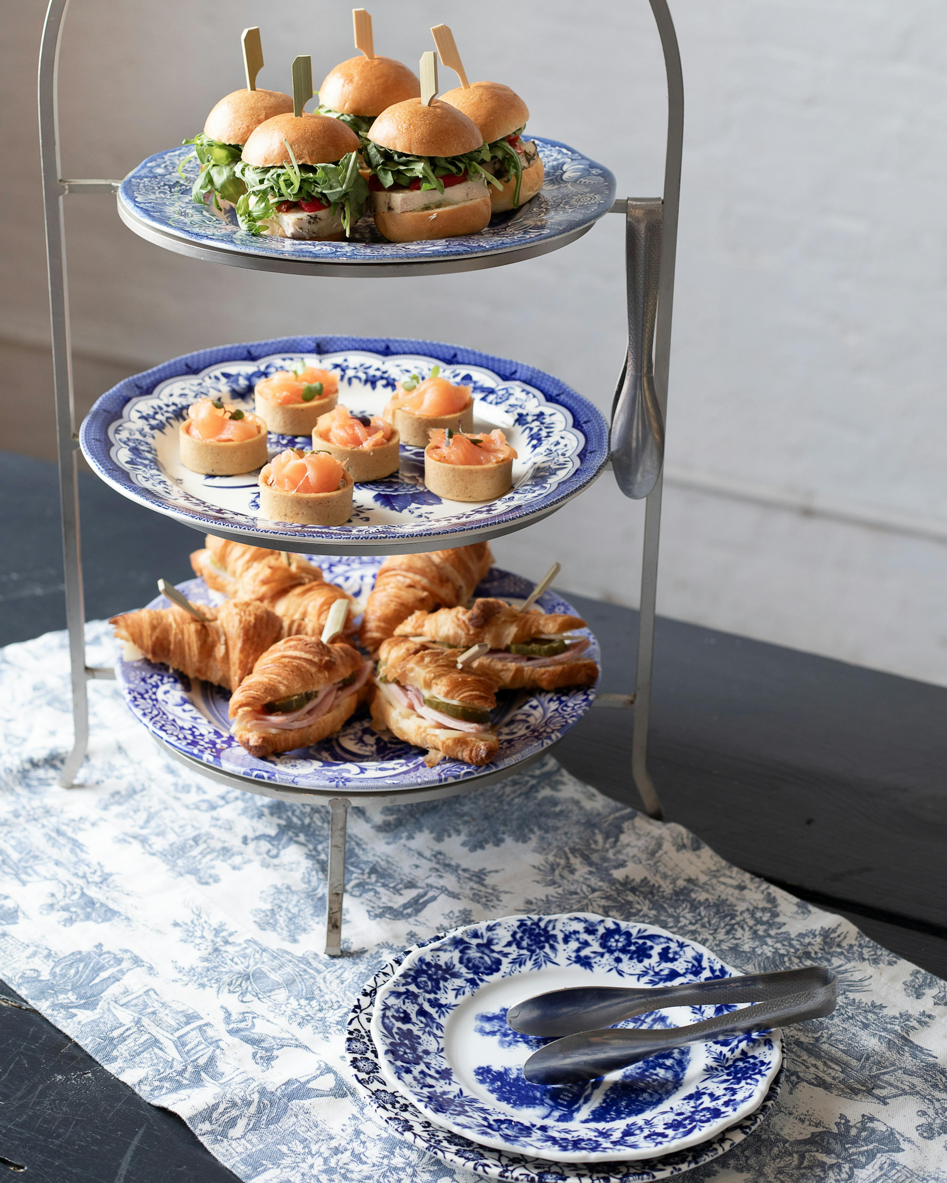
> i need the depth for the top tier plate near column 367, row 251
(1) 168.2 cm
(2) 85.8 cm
2
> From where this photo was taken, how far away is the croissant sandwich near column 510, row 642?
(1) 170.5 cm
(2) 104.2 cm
2
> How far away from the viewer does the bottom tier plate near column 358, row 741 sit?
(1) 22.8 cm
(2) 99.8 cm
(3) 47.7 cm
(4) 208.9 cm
2
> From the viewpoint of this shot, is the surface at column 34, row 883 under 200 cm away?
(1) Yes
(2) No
1
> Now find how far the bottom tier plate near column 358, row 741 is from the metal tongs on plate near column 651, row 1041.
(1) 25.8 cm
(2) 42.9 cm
1
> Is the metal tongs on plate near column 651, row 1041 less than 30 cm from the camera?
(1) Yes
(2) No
2
